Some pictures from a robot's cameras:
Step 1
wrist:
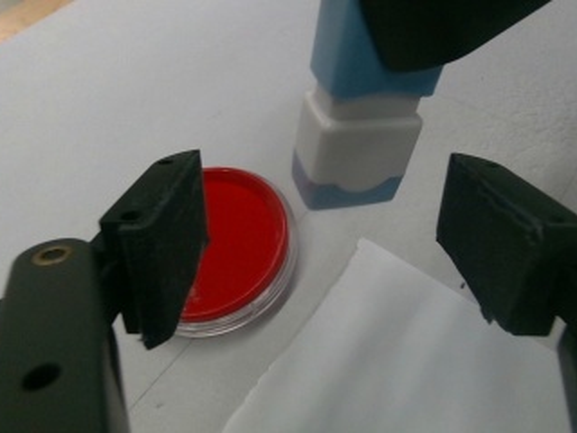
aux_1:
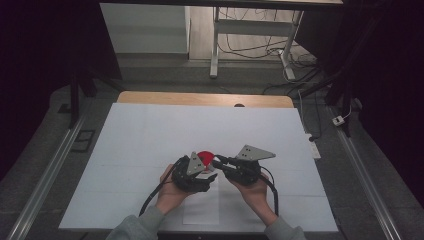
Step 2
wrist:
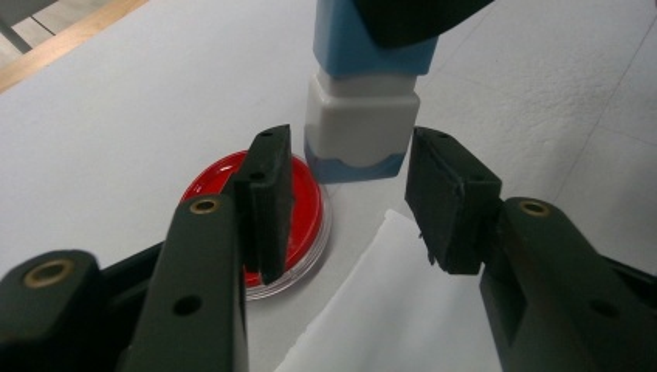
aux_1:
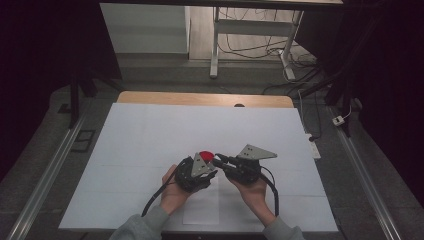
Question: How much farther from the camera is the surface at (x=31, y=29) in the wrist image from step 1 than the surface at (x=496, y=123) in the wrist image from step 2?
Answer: 128 mm.

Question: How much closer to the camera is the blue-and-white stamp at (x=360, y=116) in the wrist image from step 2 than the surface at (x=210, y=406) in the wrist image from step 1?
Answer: 57 mm.

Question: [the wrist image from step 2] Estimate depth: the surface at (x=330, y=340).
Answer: 142 mm.

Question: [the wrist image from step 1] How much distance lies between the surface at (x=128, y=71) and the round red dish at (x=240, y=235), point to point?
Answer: 171 mm.

